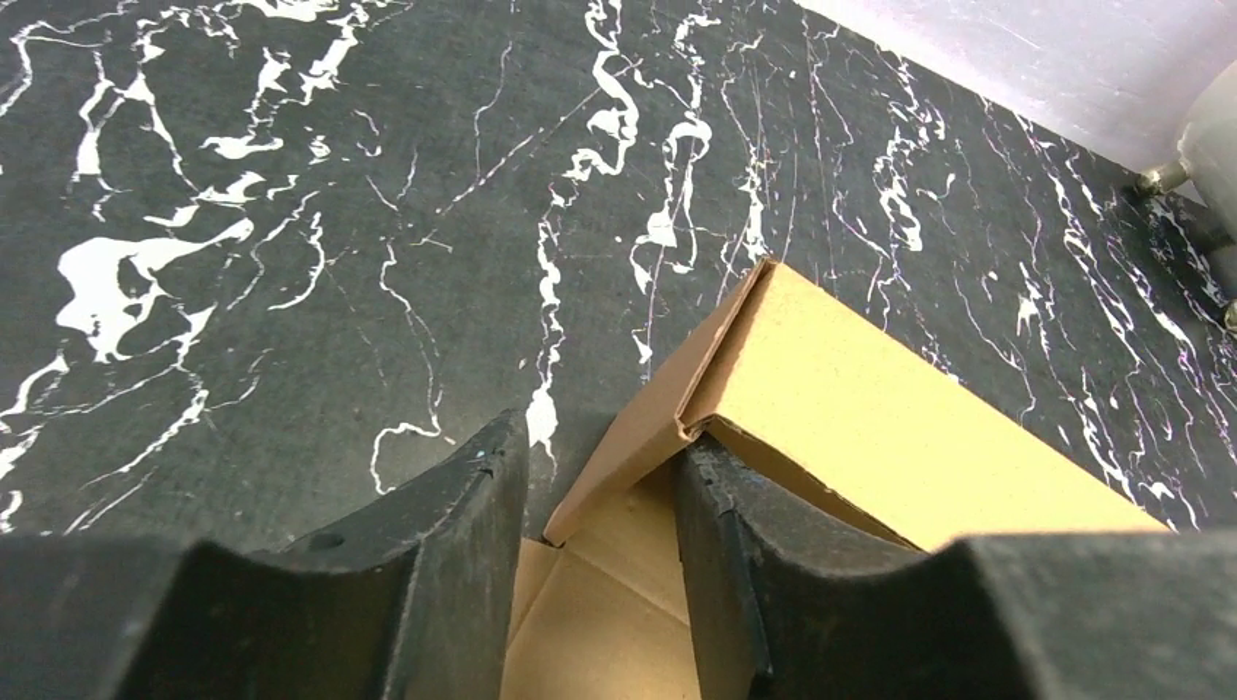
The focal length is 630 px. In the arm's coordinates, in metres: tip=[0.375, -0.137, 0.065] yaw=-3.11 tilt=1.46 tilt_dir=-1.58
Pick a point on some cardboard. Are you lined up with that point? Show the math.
Cardboard: at (788, 378)
Where the gripper would land if lowered straight down: (534, 501)
Gap right in the image ≈ 0.024 m
Gap up in the image ≈ -0.004 m
Image right, in the arm's axes = (cos(yaw), sin(yaw)) = (cos(-3.11), sin(-3.11)) = (-1.000, -0.032)
Image up, in the arm's axes = (-sin(yaw), cos(yaw)) = (0.032, -1.000)
Move = gap right * image right + gap up * image up = 0.024 * (-1.000, -0.032) + (-0.004) * (0.032, -1.000) = (-0.024, 0.003) m
Target = tip + move = (0.375, -0.137) + (-0.024, 0.003) = (0.351, -0.134) m
Distance to move = sqrt((-0.024)^2 + 0.003^2) = 0.024 m
Lined up (within 0.02 m)? 0.024 >= 0.02, so no
